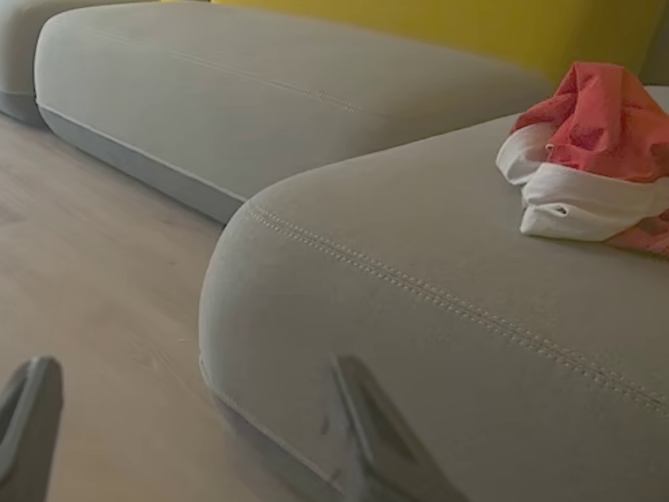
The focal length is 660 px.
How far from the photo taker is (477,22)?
144.6 cm

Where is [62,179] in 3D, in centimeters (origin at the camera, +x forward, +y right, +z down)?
(151.0, -64.9, -17.5)

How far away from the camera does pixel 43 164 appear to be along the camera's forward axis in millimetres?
1573

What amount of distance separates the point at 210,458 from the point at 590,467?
1.546 ft

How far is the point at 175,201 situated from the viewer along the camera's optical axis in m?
1.47

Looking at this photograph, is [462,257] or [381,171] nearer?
[462,257]

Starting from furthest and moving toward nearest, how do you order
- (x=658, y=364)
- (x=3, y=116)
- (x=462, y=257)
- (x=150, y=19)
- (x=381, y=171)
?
1. (x=3, y=116)
2. (x=150, y=19)
3. (x=381, y=171)
4. (x=462, y=257)
5. (x=658, y=364)

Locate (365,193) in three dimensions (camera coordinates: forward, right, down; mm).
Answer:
(660, 27, -55)

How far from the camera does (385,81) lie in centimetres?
111.7

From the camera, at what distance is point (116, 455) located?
77.5cm

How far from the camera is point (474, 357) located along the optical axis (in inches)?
20.67

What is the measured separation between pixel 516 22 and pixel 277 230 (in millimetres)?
951

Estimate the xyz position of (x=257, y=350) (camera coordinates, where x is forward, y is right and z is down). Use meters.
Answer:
(0.667, -0.079, 0.102)

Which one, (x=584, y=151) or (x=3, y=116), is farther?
(x=3, y=116)

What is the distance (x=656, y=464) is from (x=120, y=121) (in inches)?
49.66

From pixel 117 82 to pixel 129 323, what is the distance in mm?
631

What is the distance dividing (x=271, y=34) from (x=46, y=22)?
74.3cm

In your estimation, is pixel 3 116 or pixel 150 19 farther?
pixel 3 116

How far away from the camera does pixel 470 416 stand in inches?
20.84

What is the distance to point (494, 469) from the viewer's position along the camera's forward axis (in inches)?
20.58

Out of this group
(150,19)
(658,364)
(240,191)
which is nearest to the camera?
(658,364)

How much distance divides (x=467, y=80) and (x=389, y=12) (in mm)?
473

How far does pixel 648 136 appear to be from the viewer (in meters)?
0.58
